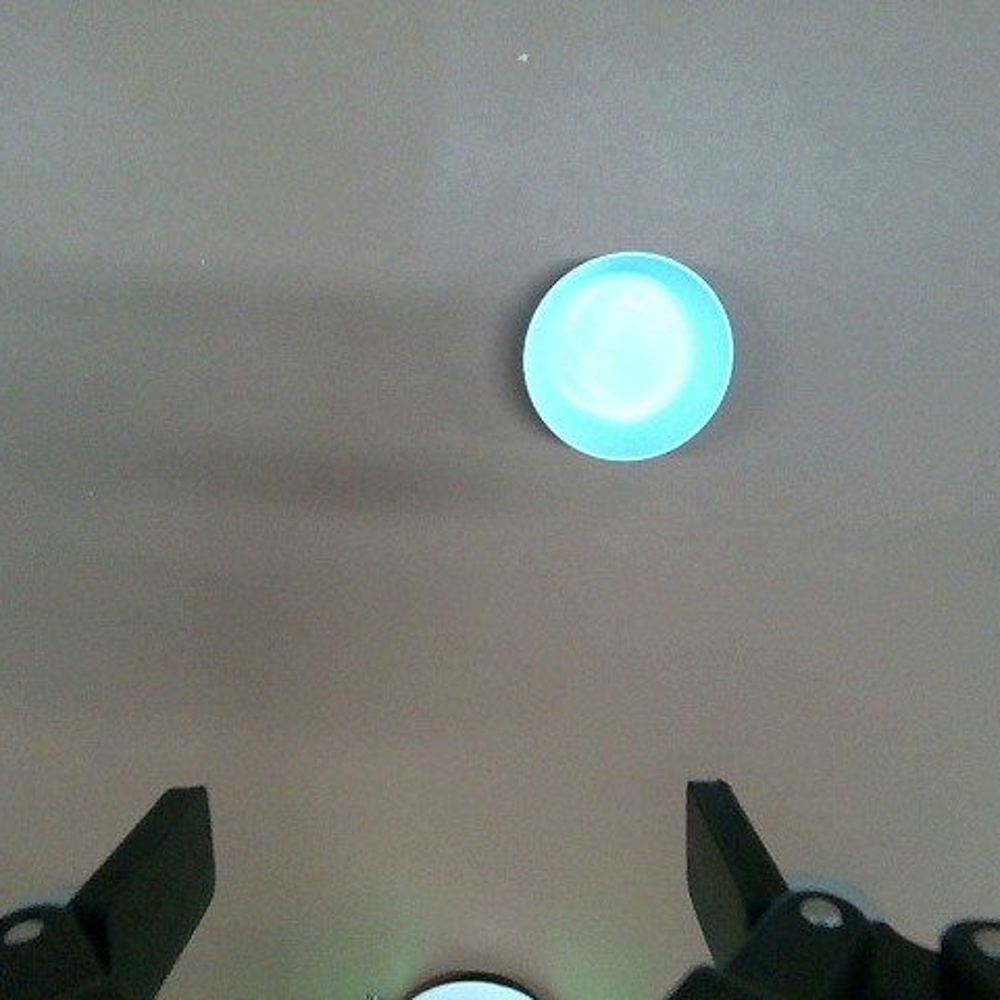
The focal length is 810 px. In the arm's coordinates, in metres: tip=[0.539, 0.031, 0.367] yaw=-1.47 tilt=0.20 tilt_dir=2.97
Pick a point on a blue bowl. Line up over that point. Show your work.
Blue bowl: pixel (626, 359)
Spot straight below the gripper: (511, 419)
Gap right in the image ≈ 0.071 m
Gap up in the image ≈ 0.039 m
Image right, in the arm's axes = (cos(yaw), sin(yaw)) = (cos(-1.47), sin(-1.47)) = (0.101, -0.995)
Image up, in the arm's axes = (-sin(yaw), cos(yaw)) = (0.995, 0.101)
Move = gap right × image right + gap up × image up = 0.071 × (0.101, -0.995) + 0.039 × (0.995, 0.101) = (0.046, -0.067) m
Target = tip + move = (0.539, 0.031) + (0.046, -0.067) = (0.585, -0.036) m
Distance to move = √(0.046² + (-0.067)²) = 0.081 m
Already lined up (within 0.02 m)? 0.081 ≥ 0.02, so no
